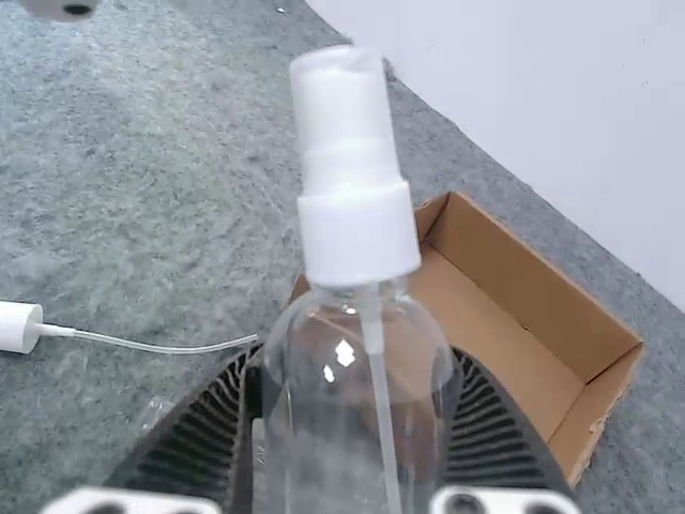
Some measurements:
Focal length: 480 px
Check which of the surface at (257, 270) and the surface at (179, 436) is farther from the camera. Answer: The surface at (257, 270).
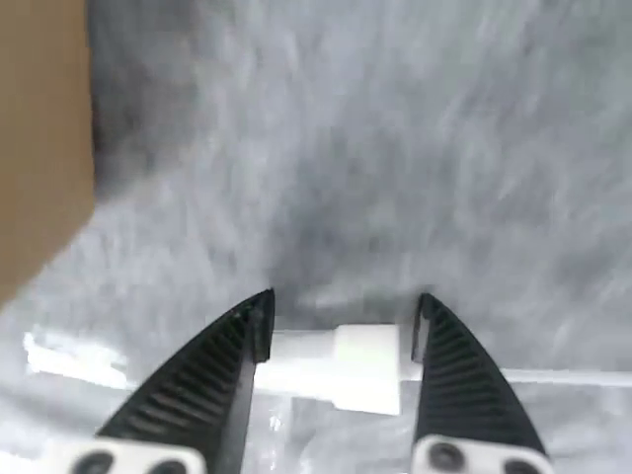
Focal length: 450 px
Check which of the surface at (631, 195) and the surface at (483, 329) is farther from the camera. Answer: The surface at (483, 329).
